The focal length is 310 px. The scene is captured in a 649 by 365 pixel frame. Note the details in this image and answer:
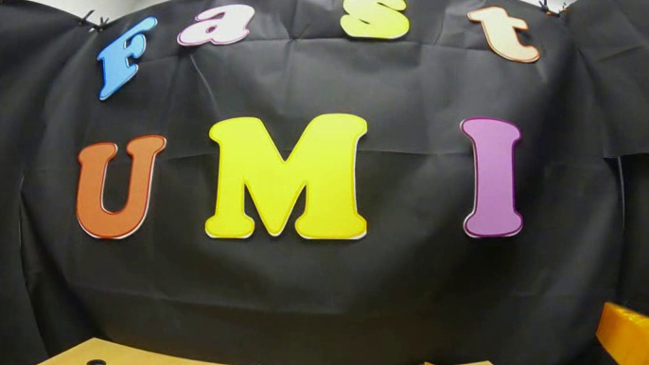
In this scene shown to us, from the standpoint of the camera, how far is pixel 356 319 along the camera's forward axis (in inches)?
20.90

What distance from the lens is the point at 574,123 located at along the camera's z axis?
58.7 cm

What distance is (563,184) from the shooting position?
0.563 meters

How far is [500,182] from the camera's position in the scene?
1.884ft

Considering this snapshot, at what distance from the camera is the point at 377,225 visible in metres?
0.568

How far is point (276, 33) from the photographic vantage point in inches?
26.82

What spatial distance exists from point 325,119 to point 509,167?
1.373 feet

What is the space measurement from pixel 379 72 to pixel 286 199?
1.285 ft

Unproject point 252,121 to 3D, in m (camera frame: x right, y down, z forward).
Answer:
(-0.154, -0.153, 0.623)

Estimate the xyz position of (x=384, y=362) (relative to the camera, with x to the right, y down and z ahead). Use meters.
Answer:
(0.123, 0.425, 0.513)

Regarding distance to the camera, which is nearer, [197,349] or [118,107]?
[197,349]

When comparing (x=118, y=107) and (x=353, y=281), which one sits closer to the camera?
(x=353, y=281)

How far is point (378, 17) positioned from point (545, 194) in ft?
2.169

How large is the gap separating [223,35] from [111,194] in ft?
1.746

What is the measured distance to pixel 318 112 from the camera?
624 millimetres

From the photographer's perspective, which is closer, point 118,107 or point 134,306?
point 134,306

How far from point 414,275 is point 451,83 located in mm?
511

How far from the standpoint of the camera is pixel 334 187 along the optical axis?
58.6 cm

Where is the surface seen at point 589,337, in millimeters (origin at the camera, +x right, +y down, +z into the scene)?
(722, 424, 461)

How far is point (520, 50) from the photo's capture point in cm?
66.2

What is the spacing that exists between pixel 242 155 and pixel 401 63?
17.13 inches
